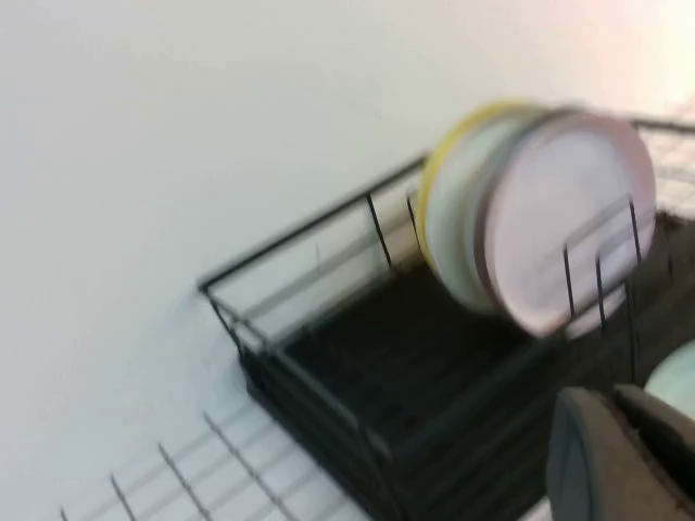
(1) Need depth of the spot at pixel (74, 355) from the camera.
a: 76 cm b: 53 cm c: 155 cm d: 109 cm
Solution: b
(2) The spot at pixel (71, 221) — depth?
a: 50 cm b: 23 cm c: 109 cm
Solution: a
(3) How far back from the lens is the spot at pixel (229, 344)?
a: 35 cm b: 61 cm c: 21 cm
Solution: b
(4) The spot at pixel (331, 257) or the spot at pixel (47, 404), which one's closer?
a: the spot at pixel (331, 257) b: the spot at pixel (47, 404)
Solution: b
(5) Distance of the spot at pixel (154, 166) from the lens?
a: 52 cm b: 80 cm
Solution: a
(6) Tell me the distance between the camera and the spot at pixel (384, 403).
a: 94 cm b: 55 cm c: 32 cm
Solution: b
(7) What is the distance between the spot at pixel (331, 257) and the spot at pixel (154, 166), measured point to point?
a: 7 cm b: 14 cm c: 20 cm d: 9 cm
Solution: c
